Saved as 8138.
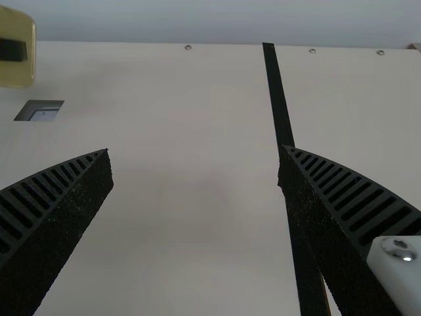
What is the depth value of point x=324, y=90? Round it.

roughly 18 inches

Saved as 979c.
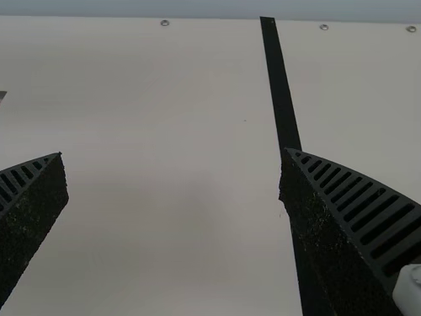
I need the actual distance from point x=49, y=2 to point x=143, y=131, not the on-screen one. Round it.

roughly 14 inches

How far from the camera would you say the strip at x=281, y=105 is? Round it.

roughly 17 inches

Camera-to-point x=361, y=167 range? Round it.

roughly 15 inches

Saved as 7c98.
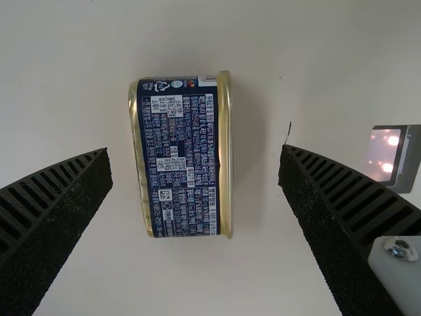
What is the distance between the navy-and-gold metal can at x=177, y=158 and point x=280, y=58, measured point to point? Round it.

roughly 4 inches

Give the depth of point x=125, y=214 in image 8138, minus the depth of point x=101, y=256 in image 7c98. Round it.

3 inches

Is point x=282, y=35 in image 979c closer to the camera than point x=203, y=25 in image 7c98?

no

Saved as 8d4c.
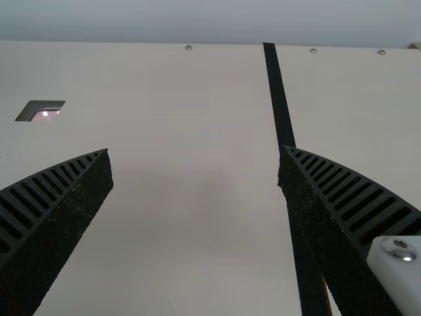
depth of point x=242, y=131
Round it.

roughly 15 inches

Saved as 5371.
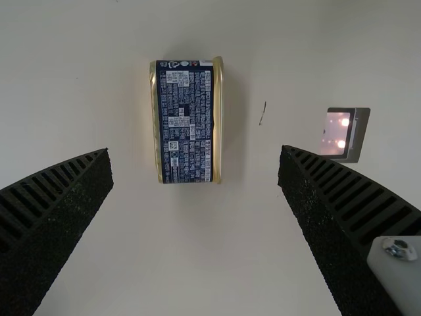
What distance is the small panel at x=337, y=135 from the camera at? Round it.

roughly 11 inches

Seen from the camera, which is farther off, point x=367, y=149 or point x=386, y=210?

point x=367, y=149

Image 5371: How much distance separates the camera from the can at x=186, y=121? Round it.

roughly 7 inches

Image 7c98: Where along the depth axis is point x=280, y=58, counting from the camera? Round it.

roughly 7 inches

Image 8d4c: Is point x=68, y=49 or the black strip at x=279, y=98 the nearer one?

the black strip at x=279, y=98

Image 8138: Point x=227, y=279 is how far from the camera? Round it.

roughly 10 inches

